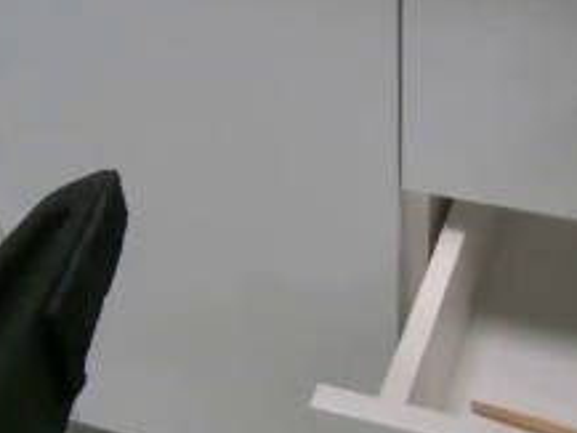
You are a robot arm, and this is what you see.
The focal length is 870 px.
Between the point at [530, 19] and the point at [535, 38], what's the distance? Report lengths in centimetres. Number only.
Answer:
1.2
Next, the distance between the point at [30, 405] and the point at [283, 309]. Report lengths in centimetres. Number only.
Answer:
65.5
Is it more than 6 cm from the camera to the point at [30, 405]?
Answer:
Yep
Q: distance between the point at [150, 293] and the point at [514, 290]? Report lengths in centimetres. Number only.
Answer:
32.7
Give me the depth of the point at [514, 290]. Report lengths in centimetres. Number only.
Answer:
76.4
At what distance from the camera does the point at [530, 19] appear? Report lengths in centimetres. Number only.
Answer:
51.5
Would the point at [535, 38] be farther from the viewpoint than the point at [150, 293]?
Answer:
Nope
